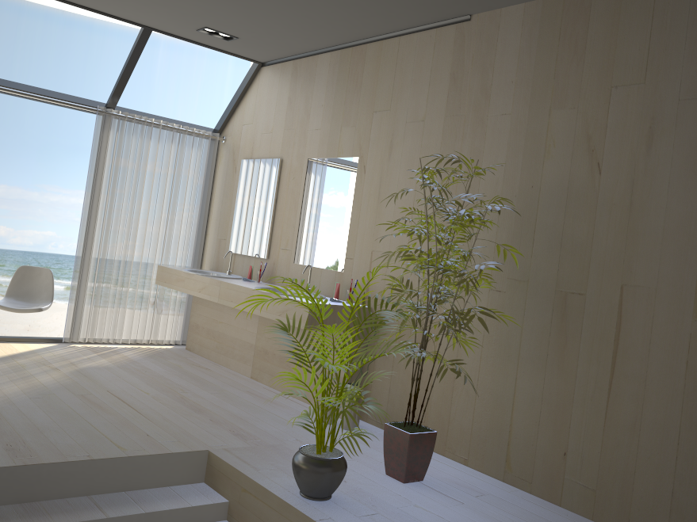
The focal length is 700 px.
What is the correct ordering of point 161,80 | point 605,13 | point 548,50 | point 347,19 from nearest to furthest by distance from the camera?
point 605,13 → point 548,50 → point 347,19 → point 161,80

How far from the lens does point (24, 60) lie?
1492cm

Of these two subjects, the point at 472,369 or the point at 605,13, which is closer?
the point at 605,13

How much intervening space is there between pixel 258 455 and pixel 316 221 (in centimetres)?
219

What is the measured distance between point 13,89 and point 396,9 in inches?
130

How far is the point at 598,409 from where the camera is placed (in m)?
3.55

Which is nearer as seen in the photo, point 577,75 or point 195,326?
point 577,75

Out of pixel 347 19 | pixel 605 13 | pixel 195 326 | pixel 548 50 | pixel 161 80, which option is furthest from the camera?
pixel 161 80

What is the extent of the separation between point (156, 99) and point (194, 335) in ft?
35.9

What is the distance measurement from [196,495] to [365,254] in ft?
6.84

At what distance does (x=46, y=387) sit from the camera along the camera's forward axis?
460 centimetres

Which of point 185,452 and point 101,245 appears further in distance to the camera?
point 101,245

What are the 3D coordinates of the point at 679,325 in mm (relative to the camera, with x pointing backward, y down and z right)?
(-3267, 298, 1523)

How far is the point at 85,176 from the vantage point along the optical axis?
1567cm

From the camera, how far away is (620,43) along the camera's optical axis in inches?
142

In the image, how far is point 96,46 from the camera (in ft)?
51.0

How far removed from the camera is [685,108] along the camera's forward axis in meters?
3.32

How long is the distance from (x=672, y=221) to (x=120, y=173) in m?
4.67

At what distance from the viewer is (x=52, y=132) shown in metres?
15.3

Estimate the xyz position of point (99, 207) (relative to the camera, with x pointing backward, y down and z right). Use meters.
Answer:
(-6.19, -0.48, -2.21)

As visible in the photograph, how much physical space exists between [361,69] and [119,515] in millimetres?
3490

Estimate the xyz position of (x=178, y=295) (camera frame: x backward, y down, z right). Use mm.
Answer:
(-6731, 331, -1631)

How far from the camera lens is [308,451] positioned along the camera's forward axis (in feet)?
10.8
